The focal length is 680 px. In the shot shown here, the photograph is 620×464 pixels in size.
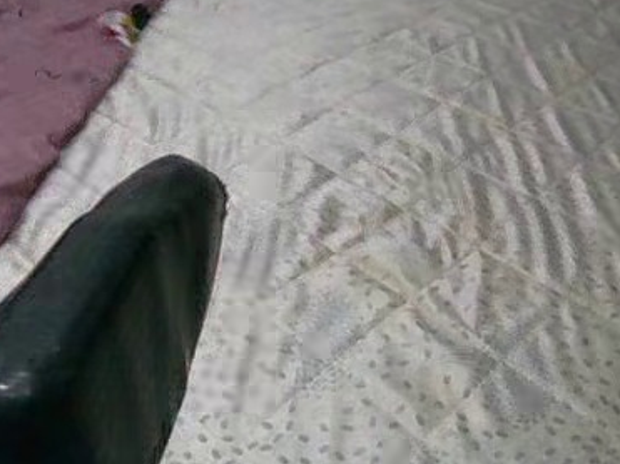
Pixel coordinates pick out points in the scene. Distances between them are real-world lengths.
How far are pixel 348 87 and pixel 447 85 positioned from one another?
5.16 inches

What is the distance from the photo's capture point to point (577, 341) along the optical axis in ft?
1.820

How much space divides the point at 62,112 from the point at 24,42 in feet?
0.690

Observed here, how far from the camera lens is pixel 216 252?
10.1cm

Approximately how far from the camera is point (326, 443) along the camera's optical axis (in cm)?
51.7

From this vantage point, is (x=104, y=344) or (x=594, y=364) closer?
(x=104, y=344)

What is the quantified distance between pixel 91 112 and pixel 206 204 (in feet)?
2.805

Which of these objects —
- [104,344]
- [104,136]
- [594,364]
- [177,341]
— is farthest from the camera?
[104,136]

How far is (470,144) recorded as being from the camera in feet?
2.524

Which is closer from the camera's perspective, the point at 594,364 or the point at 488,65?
the point at 594,364

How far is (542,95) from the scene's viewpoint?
32.77 inches

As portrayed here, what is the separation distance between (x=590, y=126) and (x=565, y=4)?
14.19 inches

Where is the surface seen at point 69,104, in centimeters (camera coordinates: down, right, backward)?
(-16.4, -30.4, -88.4)

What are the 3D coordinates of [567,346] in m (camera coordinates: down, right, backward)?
(0.095, 0.213, -0.552)

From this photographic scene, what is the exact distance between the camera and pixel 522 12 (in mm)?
1021

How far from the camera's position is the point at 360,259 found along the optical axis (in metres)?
0.651

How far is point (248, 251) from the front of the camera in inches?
26.56

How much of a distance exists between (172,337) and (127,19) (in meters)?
1.050

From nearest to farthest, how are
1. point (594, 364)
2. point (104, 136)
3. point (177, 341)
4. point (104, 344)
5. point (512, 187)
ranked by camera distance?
1. point (104, 344)
2. point (177, 341)
3. point (594, 364)
4. point (512, 187)
5. point (104, 136)

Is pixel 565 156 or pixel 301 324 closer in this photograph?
pixel 301 324

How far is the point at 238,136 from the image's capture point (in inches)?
32.40

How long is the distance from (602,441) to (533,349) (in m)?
0.090

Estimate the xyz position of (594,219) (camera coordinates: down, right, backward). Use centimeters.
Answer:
(-1.2, 28.6, -65.9)
